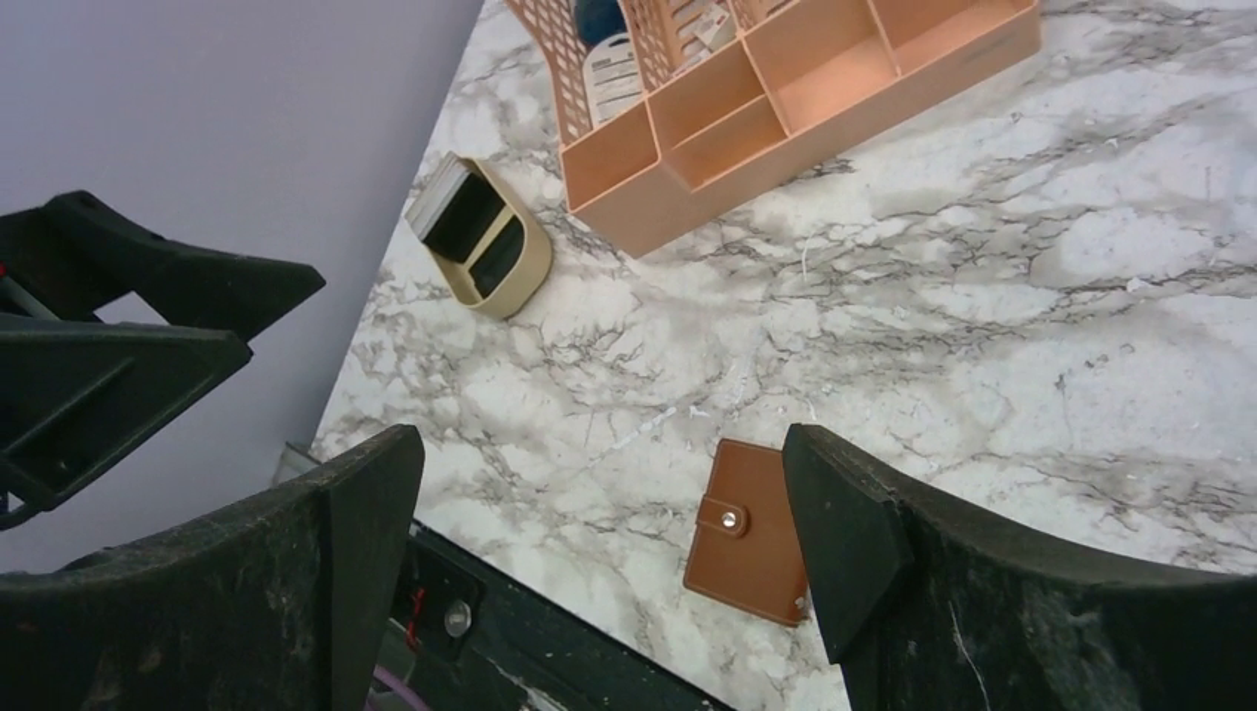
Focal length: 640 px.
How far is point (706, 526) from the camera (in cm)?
43.3
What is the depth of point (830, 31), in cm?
44.8
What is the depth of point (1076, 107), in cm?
39.0
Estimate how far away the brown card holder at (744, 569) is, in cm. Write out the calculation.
Actual size ≈ 10.1 cm
Edge pixels: (741, 607), (775, 451)
Size in pixels = √((775 − 741)² + (607 − 451)²) = 160 px
Depth = focal length × actual size ÷ size in pixels = 640 × 10.1 ÷ 160 = 40.4 cm
